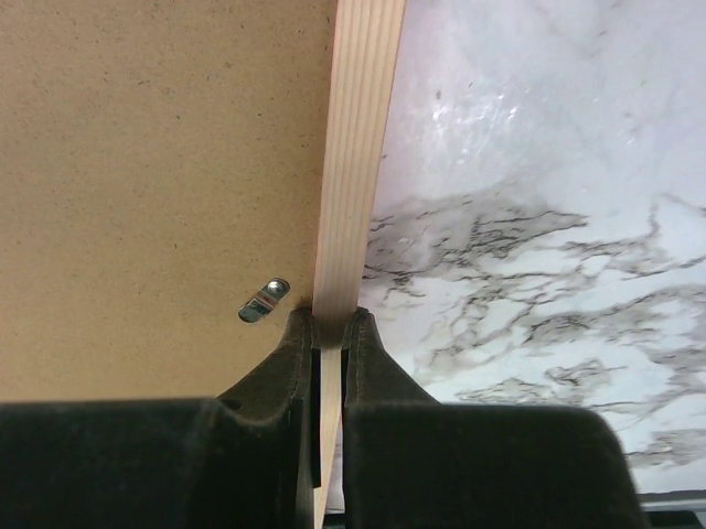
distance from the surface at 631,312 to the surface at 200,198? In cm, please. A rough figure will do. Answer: 17 cm.
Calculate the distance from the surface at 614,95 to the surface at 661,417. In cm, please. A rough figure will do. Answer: 18 cm.
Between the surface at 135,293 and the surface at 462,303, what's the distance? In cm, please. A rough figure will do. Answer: 12 cm.
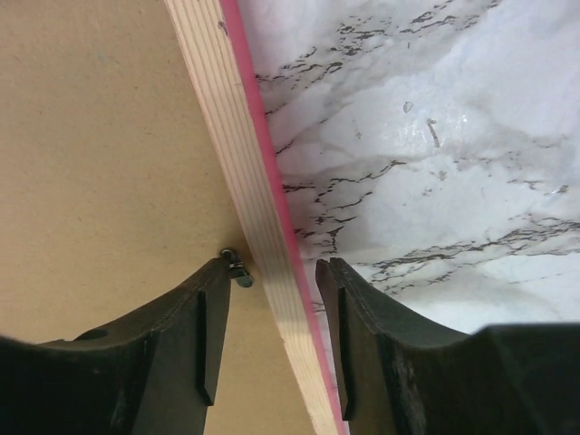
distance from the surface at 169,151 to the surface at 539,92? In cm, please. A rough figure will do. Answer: 13 cm.
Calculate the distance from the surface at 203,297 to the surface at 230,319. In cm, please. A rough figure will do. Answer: 8 cm.
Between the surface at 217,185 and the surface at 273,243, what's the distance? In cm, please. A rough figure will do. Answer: 3 cm.
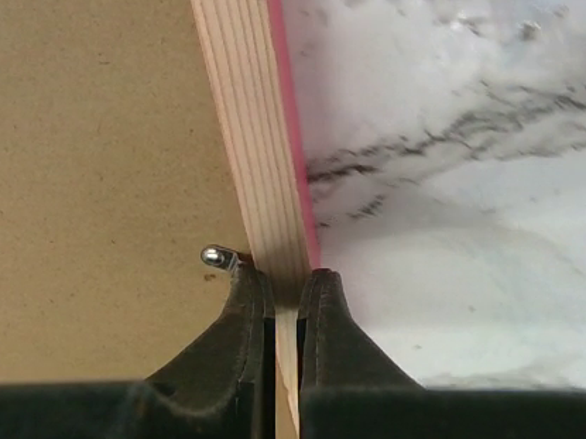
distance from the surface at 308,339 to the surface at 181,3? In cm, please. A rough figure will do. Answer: 8 cm.
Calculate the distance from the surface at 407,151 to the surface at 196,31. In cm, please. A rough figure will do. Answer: 6 cm.
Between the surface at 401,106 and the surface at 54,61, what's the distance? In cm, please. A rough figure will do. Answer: 8 cm.
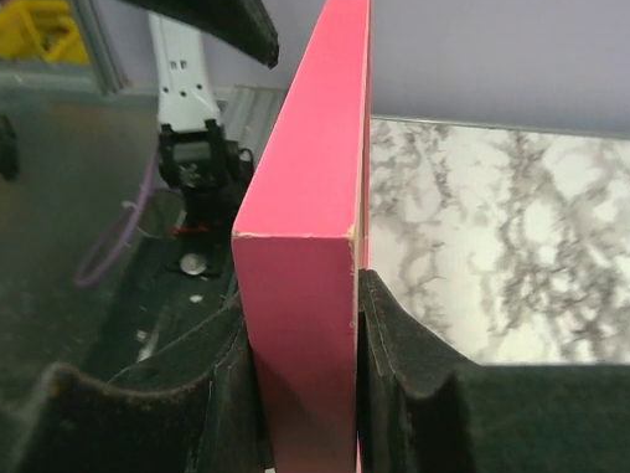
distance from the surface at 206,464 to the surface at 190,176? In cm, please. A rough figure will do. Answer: 51 cm.
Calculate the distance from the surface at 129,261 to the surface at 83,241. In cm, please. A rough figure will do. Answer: 7 cm.
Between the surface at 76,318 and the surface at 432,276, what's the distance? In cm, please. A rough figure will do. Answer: 40 cm.
